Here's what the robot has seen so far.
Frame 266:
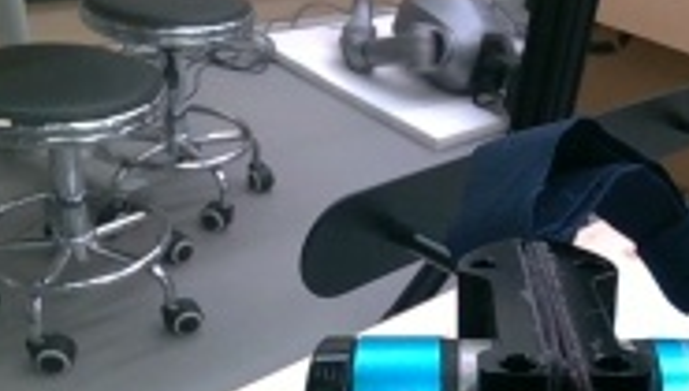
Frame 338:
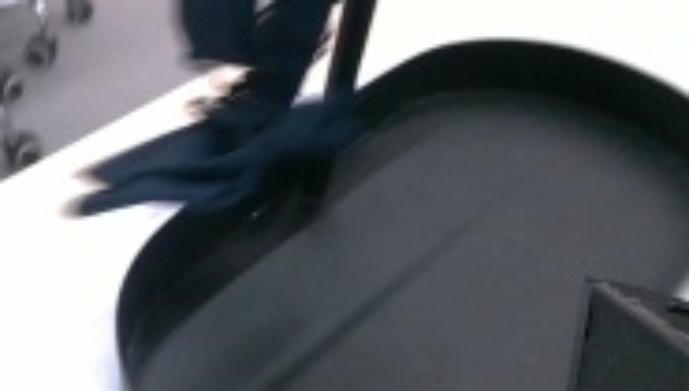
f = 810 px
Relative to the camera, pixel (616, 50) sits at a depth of 0.53 m.
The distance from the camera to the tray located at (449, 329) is 0.31 m.
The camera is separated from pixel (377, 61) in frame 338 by 0.50 m.
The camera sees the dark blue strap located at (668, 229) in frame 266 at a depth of 0.15 m.
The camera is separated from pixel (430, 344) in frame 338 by 0.31 m.
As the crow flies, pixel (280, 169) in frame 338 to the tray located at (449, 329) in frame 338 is 0.10 m.
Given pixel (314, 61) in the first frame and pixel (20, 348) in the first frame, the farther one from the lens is pixel (314, 61) in the first frame.
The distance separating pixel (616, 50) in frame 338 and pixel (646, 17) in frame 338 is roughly 0.05 m.
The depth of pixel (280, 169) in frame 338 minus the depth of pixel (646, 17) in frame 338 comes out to -0.22 m.
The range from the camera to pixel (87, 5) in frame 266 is 1.57 m.
